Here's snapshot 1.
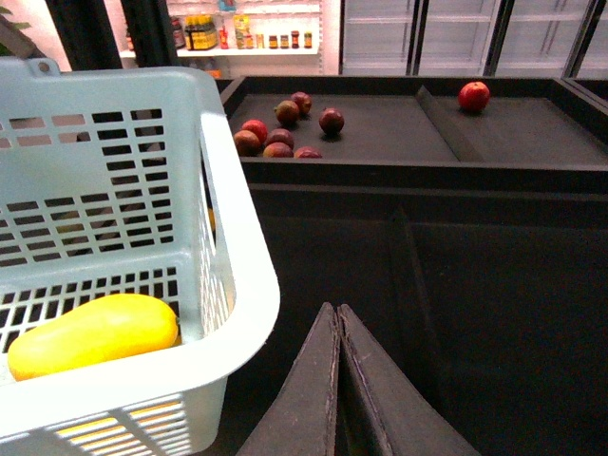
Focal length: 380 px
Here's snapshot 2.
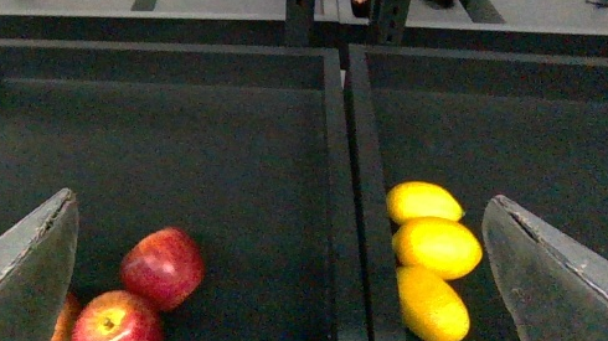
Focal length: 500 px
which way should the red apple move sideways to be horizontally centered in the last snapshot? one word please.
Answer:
right
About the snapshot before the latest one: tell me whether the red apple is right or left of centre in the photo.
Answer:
right
